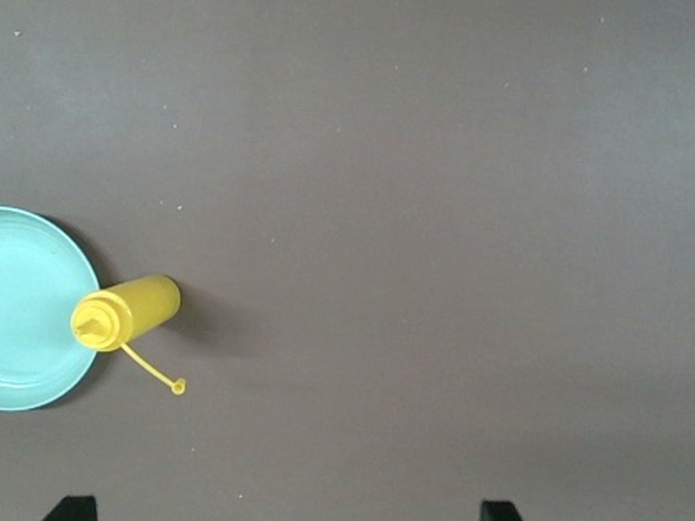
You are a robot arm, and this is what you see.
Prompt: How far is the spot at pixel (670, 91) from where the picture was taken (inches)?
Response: 23.7 inches

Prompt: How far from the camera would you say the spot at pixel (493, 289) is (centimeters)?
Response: 62.1 centimeters

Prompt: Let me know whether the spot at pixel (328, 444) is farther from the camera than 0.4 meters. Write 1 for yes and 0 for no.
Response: 1

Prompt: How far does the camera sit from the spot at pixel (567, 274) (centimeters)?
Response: 61.8 centimeters

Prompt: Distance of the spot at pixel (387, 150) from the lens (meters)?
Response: 0.613 meters

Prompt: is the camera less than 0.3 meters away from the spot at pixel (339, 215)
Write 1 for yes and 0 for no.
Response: 0

